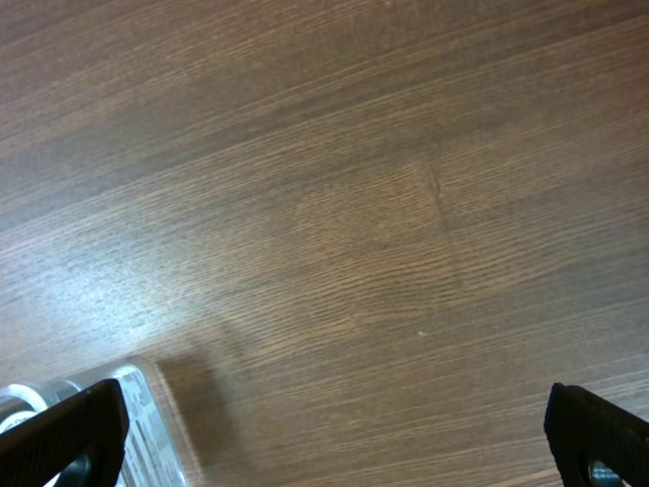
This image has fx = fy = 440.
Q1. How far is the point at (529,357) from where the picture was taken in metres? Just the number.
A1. 0.278

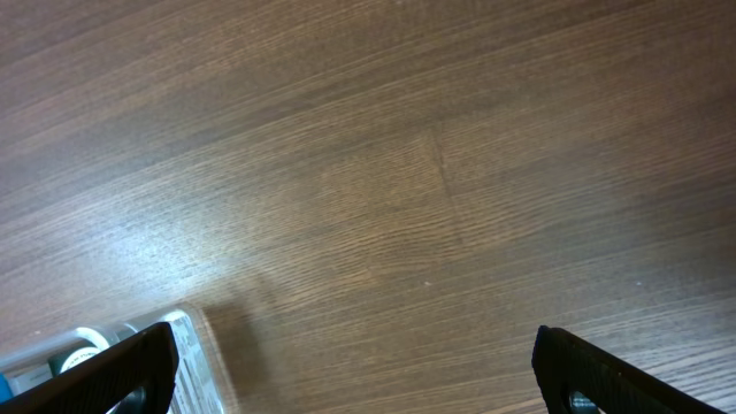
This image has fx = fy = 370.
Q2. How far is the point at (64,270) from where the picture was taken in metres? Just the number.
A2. 0.327

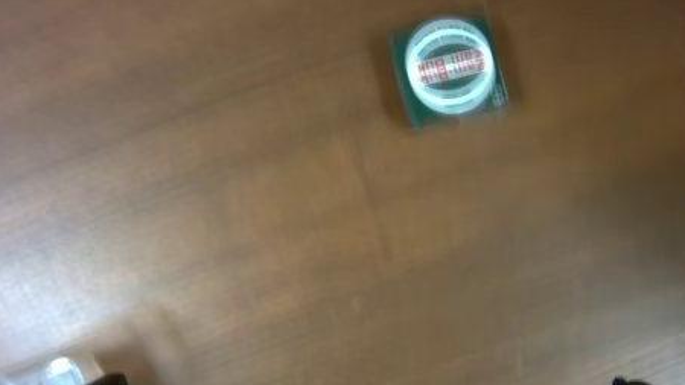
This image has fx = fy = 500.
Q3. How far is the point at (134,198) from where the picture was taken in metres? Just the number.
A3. 0.360

